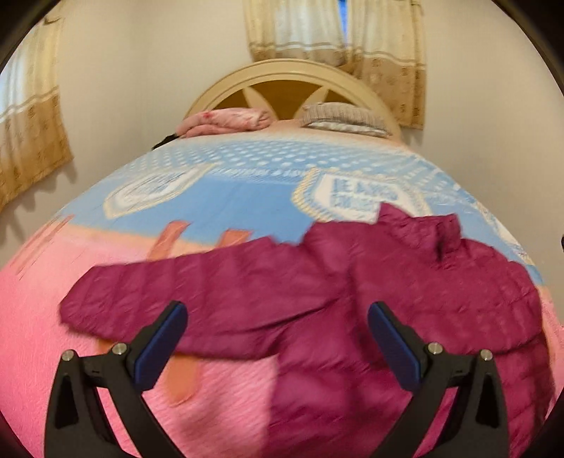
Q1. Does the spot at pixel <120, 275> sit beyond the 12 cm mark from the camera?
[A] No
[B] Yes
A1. B

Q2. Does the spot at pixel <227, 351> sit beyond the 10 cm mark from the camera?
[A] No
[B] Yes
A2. B

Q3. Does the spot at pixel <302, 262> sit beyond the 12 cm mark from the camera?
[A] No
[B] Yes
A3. B

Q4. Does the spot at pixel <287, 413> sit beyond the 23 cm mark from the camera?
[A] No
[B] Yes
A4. A

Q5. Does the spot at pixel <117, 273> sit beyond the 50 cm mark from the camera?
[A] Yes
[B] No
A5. B

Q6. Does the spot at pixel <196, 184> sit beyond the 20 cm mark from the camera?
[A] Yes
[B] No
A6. A

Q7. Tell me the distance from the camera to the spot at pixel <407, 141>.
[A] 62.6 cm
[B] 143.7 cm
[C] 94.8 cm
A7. B

